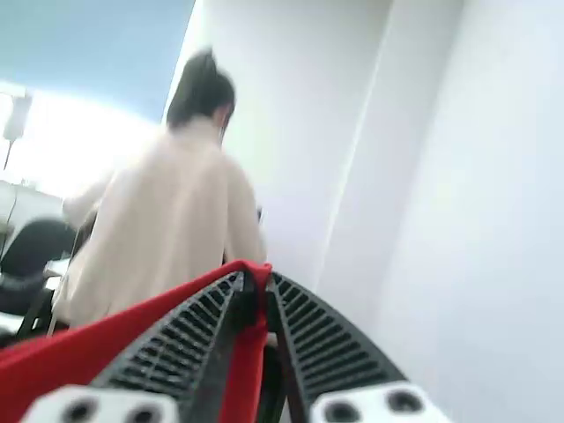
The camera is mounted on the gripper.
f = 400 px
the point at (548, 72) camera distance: 69 centimetres.
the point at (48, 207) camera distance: 214 centimetres.
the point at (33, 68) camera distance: 206 centimetres.
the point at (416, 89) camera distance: 114 centimetres.
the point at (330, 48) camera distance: 169 centimetres.
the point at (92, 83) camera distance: 203 centimetres.
